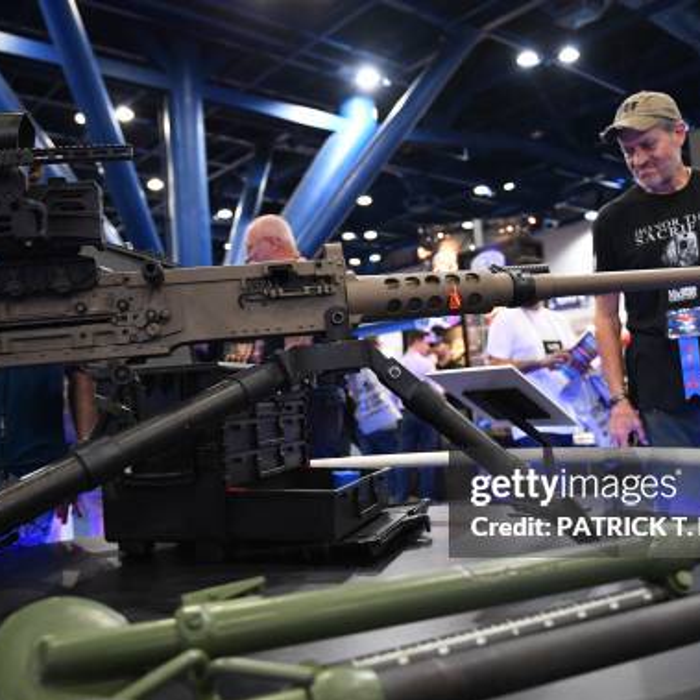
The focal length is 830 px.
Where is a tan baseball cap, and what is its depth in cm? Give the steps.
Position in the image: (643, 113)
Edges: (599, 135), (675, 102)
Span in the image = sqrt((675 - 599)^2 + (135 - 102)^2) = 83 px
True span ≈ 22.9 cm
Distance from the camera = focal length * true span / span in the image = 830 * 22.9 / 83 = 229.0 cm
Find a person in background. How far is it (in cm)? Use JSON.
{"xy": [691, 314], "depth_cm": 231.2}
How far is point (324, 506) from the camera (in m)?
1.78
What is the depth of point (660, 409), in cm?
237.7
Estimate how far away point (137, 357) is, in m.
1.83
